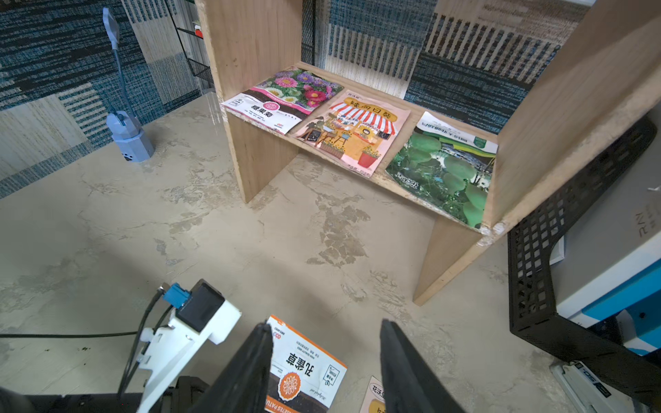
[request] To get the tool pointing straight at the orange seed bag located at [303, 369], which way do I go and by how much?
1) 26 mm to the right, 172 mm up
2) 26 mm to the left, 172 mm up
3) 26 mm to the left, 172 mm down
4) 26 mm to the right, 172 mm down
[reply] 3
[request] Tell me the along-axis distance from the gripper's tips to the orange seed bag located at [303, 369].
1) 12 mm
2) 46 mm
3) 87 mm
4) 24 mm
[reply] 3
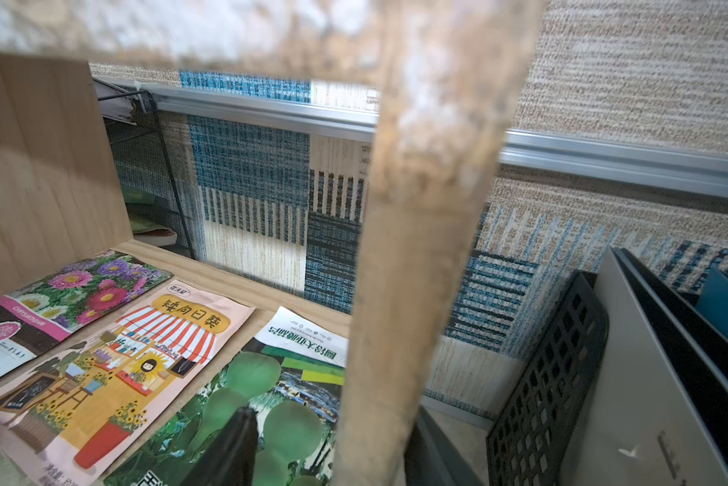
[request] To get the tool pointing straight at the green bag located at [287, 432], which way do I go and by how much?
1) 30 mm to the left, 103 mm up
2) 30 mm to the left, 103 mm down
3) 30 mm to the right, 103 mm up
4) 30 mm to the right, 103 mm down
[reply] 2
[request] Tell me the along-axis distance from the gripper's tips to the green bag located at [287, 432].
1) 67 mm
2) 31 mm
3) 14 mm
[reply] 1
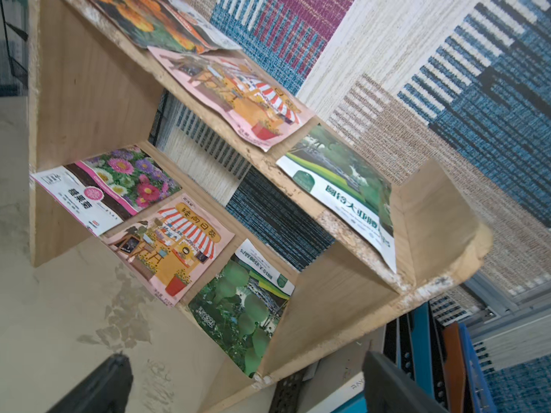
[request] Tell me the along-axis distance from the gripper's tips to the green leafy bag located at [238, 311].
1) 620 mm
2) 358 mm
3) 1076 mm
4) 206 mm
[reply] 4
